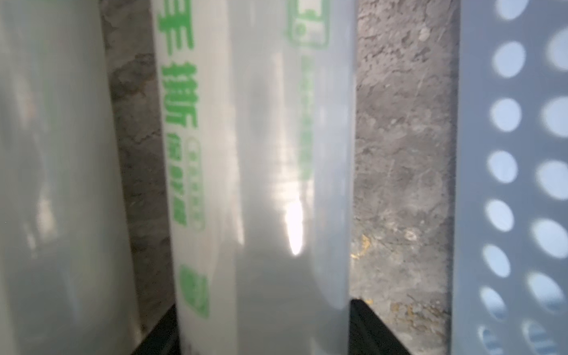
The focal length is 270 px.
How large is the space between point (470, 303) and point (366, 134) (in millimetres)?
73

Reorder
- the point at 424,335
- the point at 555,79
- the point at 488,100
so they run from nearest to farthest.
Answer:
the point at 555,79 → the point at 488,100 → the point at 424,335

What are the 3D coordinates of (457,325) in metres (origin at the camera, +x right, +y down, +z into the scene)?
(0.071, 0.057, 0.117)

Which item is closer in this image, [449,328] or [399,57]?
[399,57]

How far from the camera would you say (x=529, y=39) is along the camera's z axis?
7.6 cm

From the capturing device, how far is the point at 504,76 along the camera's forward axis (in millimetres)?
84

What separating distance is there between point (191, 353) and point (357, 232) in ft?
0.230

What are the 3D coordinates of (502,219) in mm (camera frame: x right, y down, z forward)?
(70, 12, 92)

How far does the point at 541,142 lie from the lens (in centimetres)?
7.6

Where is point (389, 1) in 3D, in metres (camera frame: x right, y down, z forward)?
(0.036, -0.056, 0.092)

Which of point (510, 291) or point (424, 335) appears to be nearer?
point (510, 291)

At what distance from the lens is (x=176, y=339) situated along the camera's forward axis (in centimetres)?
6.9

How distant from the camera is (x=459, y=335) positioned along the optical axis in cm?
11.7

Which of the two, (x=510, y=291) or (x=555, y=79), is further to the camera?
(x=510, y=291)

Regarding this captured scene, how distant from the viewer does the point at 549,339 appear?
0.269 ft

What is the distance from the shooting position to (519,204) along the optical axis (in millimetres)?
85

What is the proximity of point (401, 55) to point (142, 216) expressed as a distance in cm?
10.7

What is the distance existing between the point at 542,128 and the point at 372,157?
0.150 ft

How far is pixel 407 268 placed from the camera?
0.115 m

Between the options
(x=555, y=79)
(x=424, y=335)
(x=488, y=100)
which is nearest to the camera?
(x=555, y=79)

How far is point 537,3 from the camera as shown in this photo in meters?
0.072

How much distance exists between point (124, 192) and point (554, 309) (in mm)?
135
